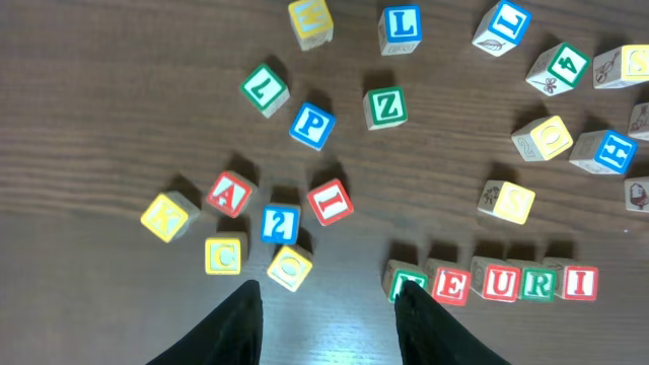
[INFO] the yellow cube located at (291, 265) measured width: 1.2 inches
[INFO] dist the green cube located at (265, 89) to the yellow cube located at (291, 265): 5.8 inches
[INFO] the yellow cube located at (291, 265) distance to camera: 11.0 inches
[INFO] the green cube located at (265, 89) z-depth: 10.8 inches
